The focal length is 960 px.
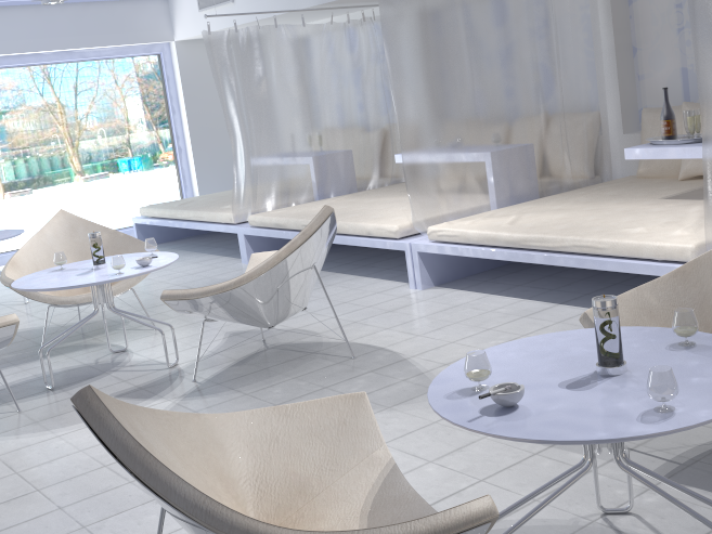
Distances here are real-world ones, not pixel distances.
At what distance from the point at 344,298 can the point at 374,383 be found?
1.82 metres

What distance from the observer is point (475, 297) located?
558 centimetres

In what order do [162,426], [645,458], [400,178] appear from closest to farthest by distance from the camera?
1. [162,426]
2. [645,458]
3. [400,178]

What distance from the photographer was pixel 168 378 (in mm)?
4838

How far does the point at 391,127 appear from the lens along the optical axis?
8505mm

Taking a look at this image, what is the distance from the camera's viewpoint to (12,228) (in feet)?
37.0

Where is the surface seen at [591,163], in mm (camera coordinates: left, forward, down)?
(-1716, 6882, -757)

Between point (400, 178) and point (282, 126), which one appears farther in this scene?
point (400, 178)

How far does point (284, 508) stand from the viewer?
2445mm

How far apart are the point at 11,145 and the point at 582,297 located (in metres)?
8.03

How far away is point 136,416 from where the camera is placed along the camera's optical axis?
87.5 inches

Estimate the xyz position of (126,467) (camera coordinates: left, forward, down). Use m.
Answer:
(0.47, 2.03, 0.41)

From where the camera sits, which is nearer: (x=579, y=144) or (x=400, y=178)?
(x=579, y=144)

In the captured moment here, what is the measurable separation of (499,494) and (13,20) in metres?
7.98

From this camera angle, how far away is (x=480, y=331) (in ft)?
15.9

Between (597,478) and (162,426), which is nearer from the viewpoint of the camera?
(162,426)

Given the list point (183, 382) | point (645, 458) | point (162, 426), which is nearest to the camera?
point (162, 426)

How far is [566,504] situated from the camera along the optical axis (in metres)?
2.86

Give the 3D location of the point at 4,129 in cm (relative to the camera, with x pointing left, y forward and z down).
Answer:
(396, 1113, -157)

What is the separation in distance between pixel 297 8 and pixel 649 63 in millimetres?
3106

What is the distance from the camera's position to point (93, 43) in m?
9.81

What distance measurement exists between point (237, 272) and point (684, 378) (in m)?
5.53

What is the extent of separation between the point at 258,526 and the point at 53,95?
34.2 feet
